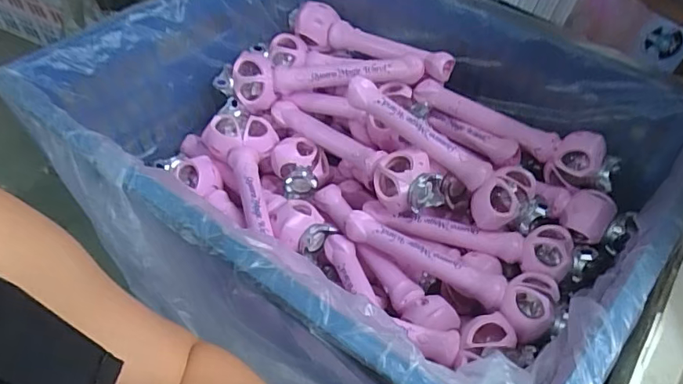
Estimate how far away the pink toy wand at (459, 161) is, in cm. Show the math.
Edges: (358, 76), (511, 225)
True size ≈ 33.2 cm
Size in the image = sqrt((511 - 358)^2 + (225 - 76)^2) = 214 px
Focal length ≈ 500 px
Depth = focal length * true size / size in the image = 500 * 33.2 / 214 = 77.6 cm
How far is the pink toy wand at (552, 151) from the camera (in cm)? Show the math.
Edges: (414, 98), (606, 162)
True size ≈ 34.1 cm
Size in the image = sqrt((606 - 414)^2 + (162 - 98)^2) = 202 px
Depth = focal length * true size / size in the image = 500 * 34.1 / 202 = 84.4 cm
